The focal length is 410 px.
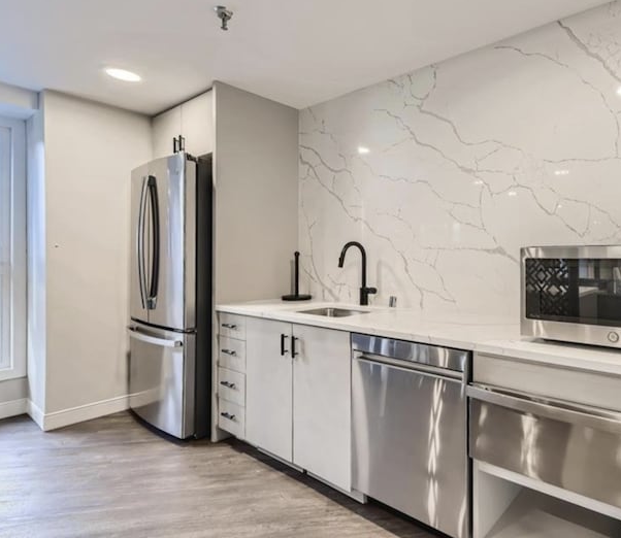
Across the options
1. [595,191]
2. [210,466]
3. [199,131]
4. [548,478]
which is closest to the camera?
[548,478]

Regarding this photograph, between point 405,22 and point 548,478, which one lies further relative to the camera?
point 405,22

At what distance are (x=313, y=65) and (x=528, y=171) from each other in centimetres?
135

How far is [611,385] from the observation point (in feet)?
4.07

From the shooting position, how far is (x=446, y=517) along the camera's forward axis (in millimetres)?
1609

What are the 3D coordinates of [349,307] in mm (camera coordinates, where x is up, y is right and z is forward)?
(-251, 252, 2685)

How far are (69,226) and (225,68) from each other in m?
1.57

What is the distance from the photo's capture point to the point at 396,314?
89.2 inches

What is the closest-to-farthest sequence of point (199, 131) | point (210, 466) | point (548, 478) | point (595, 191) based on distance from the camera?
point (548, 478), point (595, 191), point (210, 466), point (199, 131)

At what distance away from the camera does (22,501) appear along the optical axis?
6.64ft

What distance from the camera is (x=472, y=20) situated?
6.38 ft

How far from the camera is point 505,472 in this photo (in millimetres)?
1471

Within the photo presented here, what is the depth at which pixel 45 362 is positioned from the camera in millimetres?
2840

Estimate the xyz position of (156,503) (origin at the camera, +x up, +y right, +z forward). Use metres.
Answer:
(-1.13, -0.74, 2.00)

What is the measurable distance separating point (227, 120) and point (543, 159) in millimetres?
1878

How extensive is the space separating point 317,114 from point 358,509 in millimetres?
2528

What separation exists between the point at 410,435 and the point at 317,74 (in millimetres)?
2116

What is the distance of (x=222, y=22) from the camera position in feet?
6.37

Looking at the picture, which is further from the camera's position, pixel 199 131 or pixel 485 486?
pixel 199 131

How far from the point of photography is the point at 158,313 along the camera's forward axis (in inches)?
109

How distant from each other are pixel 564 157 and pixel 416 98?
94 centimetres

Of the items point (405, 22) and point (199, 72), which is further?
point (199, 72)

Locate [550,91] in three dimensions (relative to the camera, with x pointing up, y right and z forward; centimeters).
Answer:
(86, 116, 197)
